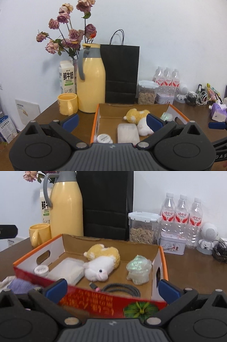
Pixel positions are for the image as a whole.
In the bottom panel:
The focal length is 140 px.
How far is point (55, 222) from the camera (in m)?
0.50
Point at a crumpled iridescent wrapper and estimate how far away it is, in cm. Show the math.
Pixel: (139, 269)
Edge pixels: (126, 267), (150, 272)
Size in pixels = √((150 - 126)² + (272 - 267)²) = 25 px
Actual size ≈ 6.0 cm
Depth = focal length × actual size / size in pixels = 140 × 6.0 / 25 = 33.6 cm
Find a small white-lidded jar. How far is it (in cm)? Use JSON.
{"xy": [41, 270], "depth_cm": 32.5}
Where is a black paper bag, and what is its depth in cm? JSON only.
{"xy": [105, 199], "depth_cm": 55.1}
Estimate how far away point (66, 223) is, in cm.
49.8
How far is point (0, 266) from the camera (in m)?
0.36
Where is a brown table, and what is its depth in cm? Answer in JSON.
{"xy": [197, 274], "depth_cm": 37.6}
